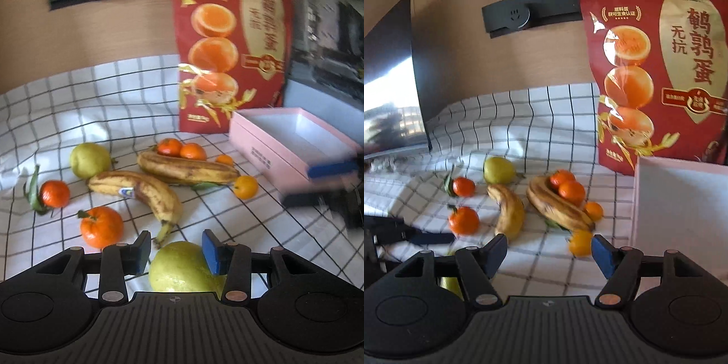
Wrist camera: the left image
the surface at (273, 238) depth (from camera) - 23 centimeters
viewer distance to the pink box @ (263, 159) - 31 centimeters
range to the surface at (170, 154) - 33 centimeters
range delta the surface at (269, 84) minus the surface at (132, 340) - 33 centimeters
the surface at (117, 122) camera range - 36 centimeters
distance between the pink box @ (263, 159) and the surface at (269, 84) - 19 centimeters
the surface at (343, 109) depth value - 31 centimeters
